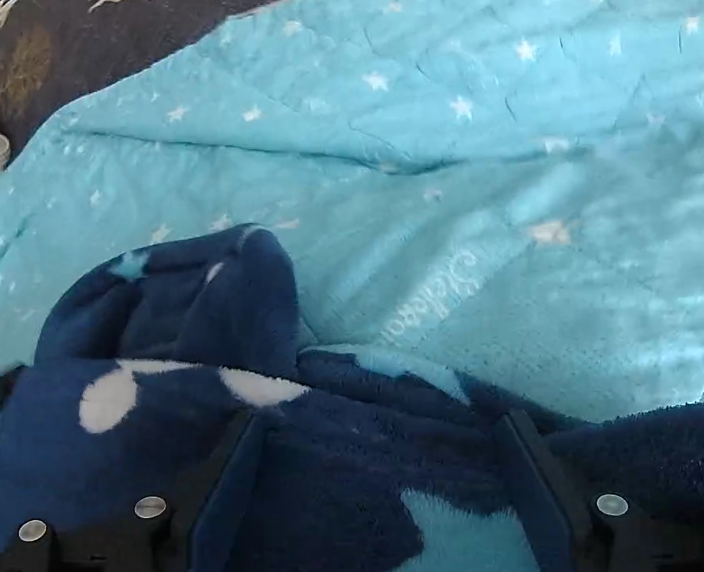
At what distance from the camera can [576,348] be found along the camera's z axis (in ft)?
0.418

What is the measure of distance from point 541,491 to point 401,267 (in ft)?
0.395

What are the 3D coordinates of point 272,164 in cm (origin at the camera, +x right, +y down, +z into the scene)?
(-7.3, -11.1, 38.6)

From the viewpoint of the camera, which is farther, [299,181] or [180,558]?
[299,181]

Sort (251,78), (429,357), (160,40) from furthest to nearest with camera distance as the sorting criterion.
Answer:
(160,40)
(251,78)
(429,357)

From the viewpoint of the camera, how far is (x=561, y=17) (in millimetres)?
323

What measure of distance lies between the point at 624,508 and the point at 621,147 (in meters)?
0.284

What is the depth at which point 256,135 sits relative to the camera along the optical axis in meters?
0.394

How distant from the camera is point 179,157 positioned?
1.456ft

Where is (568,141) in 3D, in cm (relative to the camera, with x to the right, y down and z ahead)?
(17.1, -11.8, 31.0)

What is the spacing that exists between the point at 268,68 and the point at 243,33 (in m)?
0.090

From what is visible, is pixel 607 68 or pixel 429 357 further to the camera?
pixel 607 68

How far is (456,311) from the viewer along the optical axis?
0.156m

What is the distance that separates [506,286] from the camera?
15.9 centimetres

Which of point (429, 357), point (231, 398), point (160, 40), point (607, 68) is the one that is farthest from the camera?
point (160, 40)

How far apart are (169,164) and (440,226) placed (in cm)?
36.5

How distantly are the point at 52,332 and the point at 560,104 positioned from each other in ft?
1.292

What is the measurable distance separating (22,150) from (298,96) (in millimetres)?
791

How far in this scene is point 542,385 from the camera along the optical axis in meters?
0.122

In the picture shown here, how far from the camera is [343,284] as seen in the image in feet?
0.623

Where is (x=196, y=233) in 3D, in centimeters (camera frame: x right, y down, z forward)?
(-13.2, -4.6, 35.8)

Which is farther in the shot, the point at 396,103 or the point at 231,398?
the point at 396,103

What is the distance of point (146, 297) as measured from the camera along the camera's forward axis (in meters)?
0.208
